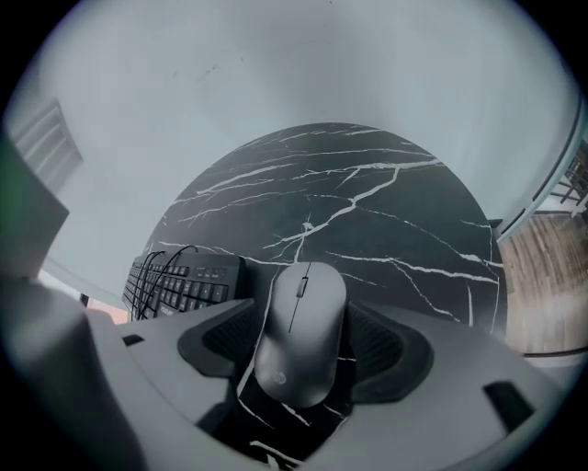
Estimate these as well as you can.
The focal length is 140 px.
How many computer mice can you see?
One.
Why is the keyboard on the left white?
It's actually black.
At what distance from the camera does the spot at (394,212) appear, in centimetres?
14 cm
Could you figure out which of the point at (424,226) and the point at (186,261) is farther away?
the point at (186,261)
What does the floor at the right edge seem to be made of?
Wood, or wood-look planks.
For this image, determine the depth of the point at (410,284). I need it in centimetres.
10 cm
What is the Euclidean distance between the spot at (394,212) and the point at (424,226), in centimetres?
4 cm
